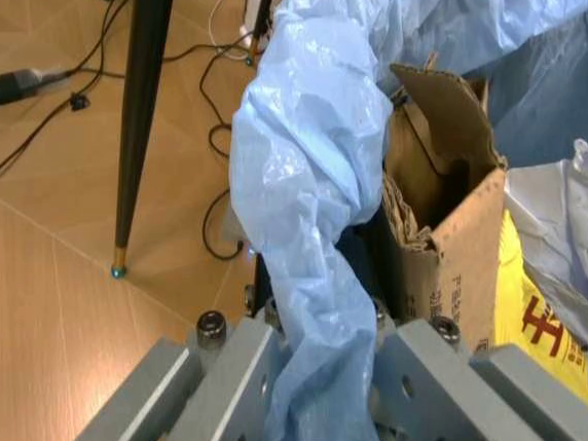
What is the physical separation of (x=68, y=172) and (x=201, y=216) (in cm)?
34.6

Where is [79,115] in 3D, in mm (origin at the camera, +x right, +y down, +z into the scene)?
(-601, -221, 903)

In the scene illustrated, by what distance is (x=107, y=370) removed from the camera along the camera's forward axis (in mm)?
672

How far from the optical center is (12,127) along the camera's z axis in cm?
82.0

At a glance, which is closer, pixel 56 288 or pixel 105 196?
pixel 56 288

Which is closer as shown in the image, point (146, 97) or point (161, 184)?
point (146, 97)

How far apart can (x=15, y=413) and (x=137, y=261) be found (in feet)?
1.02

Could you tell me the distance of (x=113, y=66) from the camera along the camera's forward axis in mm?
1018

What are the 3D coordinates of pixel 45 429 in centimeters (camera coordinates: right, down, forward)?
(-46.9, 29.5, 59.9)

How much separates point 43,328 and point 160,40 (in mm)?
542

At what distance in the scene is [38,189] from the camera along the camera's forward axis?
777 millimetres

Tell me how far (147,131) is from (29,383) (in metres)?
0.46

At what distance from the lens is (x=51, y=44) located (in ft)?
3.20

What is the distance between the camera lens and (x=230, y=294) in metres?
0.84

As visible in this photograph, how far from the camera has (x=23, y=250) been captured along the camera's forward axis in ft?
2.33

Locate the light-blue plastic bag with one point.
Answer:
(310, 245)

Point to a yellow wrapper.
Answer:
[538, 322]

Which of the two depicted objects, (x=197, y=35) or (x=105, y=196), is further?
(x=197, y=35)

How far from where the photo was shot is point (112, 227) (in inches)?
31.58
